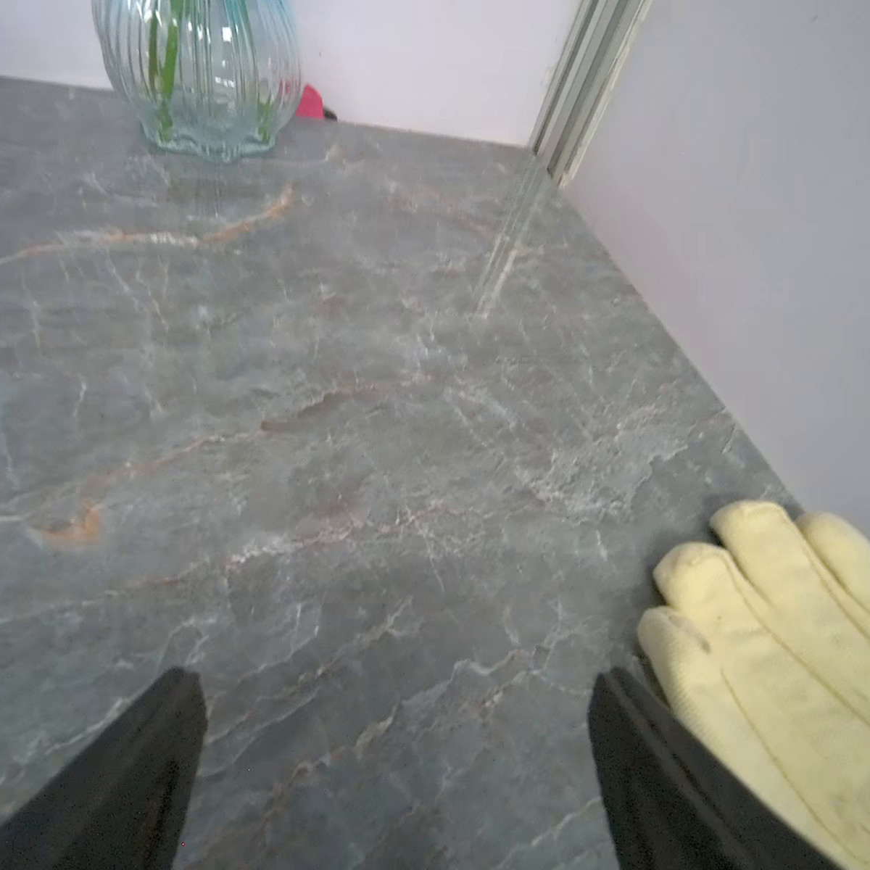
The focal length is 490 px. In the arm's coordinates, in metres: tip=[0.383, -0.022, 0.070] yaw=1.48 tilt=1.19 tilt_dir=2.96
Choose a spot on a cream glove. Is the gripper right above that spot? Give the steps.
Cream glove: pixel (807, 677)
Going straight down, the gripper lands at: (346, 762)
Gap right in the image ≈ 0.161 m
Gap up in the image ≈ 0.028 m
Image right, in the arm's axes = (cos(yaw), sin(yaw)) = (cos(1.48), sin(1.48)) = (0.091, 0.996)
Image up, in the arm's axes = (-sin(yaw), cos(yaw)) = (-0.996, 0.091)
Move = gap right × image right + gap up × image up = 0.161 × (0.091, 0.996) + 0.028 × (-0.996, 0.091) = (-0.013, 0.163) m
New position = tip + move = (0.383, -0.022) + (-0.013, 0.163) = (0.370, 0.141) m
Length of the move = √((-0.013)² + 0.163²) = 0.164 m
Lined up (within 0.02 m)? 0.164 ≥ 0.02, so no
